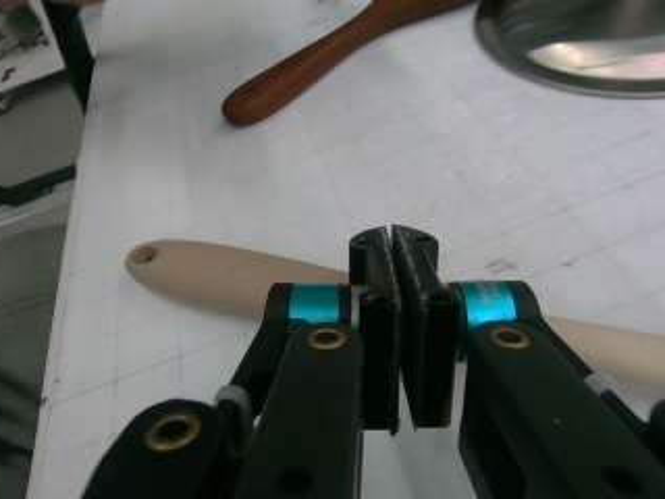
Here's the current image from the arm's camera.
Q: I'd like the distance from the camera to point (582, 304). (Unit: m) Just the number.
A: 0.134
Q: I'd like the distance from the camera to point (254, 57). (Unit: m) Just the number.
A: 0.277
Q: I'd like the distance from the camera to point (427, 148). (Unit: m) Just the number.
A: 0.191
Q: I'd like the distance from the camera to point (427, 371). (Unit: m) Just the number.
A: 0.077
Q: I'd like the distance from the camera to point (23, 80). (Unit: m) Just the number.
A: 1.751
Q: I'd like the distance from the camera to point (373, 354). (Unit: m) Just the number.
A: 0.078
